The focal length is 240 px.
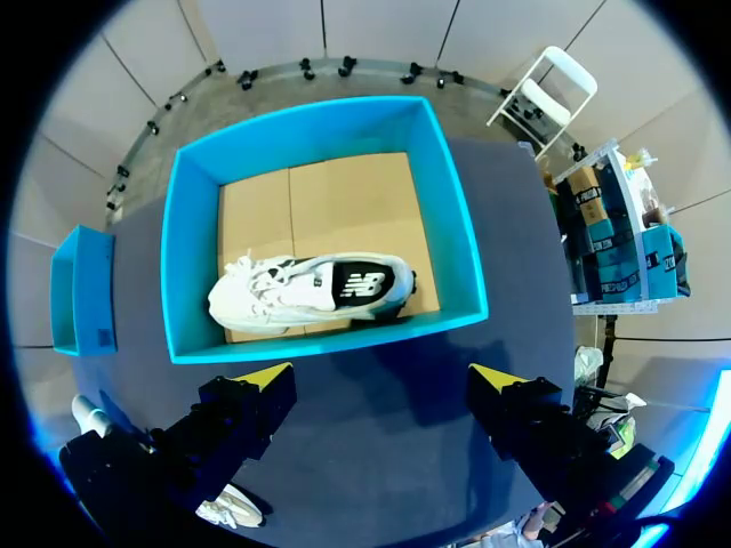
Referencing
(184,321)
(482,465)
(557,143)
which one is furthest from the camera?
(557,143)

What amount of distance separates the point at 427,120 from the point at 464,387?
1.356ft

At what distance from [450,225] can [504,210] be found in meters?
0.206

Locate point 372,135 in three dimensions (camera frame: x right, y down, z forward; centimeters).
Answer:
(-1.4, -22.9, 32.9)

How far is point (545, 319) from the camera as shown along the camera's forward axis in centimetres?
39.0

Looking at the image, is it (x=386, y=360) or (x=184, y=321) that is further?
(x=386, y=360)

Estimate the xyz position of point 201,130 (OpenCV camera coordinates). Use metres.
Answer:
(-1.336, -1.113, 1.136)

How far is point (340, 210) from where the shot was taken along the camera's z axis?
37.1cm

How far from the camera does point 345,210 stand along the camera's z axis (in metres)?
0.372

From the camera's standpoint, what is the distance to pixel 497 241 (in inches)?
15.58

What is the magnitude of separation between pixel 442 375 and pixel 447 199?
0.879 feet

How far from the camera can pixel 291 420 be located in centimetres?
33.0

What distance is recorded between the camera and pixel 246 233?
13.82 inches

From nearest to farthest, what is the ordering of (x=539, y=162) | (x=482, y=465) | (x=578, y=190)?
(x=482, y=465) < (x=578, y=190) < (x=539, y=162)

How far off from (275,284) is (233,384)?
205 mm

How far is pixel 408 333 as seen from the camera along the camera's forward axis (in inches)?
8.78

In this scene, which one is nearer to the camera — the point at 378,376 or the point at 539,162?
the point at 378,376

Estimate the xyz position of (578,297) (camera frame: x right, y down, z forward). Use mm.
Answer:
(1158, 98, 1068)

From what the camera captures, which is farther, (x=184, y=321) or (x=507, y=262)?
(x=507, y=262)

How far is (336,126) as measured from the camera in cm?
29.1

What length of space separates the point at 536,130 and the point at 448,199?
200.2 centimetres

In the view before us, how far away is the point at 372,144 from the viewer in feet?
1.164

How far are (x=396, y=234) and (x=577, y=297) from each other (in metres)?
1.341
